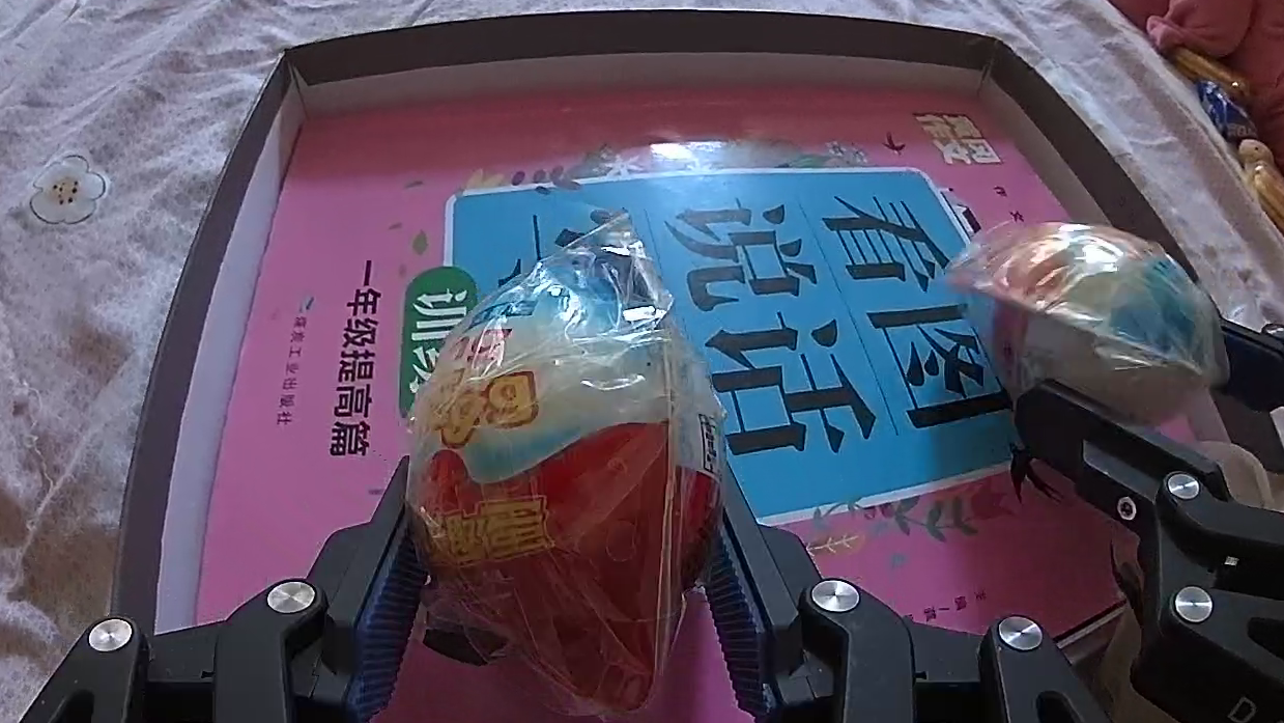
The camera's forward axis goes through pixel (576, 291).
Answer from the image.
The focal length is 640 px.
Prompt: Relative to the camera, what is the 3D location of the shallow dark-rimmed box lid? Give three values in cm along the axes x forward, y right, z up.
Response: 15.3, -9.4, 1.2

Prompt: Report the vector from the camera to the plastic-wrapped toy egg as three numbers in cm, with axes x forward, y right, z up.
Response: 7.9, -0.1, -2.0

